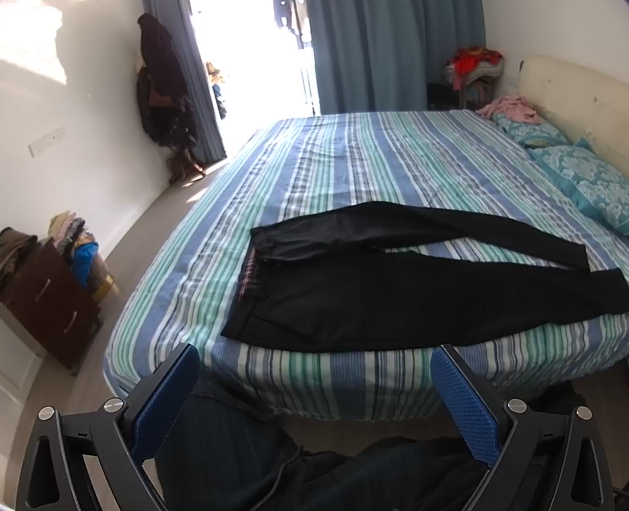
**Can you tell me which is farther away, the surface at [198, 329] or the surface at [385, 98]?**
The surface at [385, 98]

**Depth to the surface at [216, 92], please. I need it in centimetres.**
273.0 centimetres

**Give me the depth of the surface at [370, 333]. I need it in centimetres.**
40.8 centimetres

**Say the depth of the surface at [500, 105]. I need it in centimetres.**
136.8 centimetres

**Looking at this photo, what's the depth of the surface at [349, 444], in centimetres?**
64.0 centimetres

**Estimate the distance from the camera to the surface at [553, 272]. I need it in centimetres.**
40.8 centimetres

